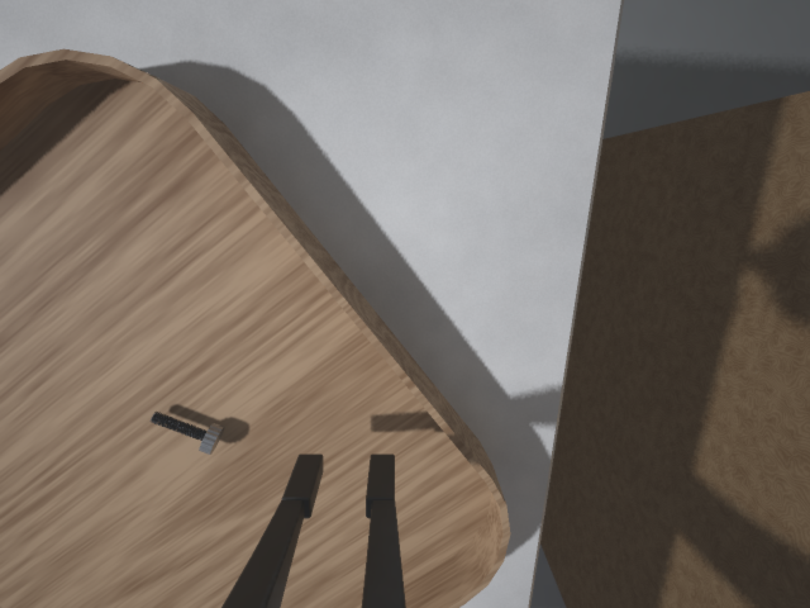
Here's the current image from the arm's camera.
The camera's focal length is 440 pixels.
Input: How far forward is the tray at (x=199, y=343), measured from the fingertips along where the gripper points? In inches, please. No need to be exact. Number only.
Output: 1
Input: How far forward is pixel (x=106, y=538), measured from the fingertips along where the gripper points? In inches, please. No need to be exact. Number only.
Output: 1
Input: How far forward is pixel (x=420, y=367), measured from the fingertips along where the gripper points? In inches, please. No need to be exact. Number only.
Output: 1
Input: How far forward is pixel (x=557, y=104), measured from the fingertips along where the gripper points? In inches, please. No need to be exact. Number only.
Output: 1
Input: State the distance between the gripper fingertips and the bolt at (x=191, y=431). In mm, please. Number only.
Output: 68
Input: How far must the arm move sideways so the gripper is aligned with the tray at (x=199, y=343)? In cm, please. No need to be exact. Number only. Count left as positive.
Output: 6
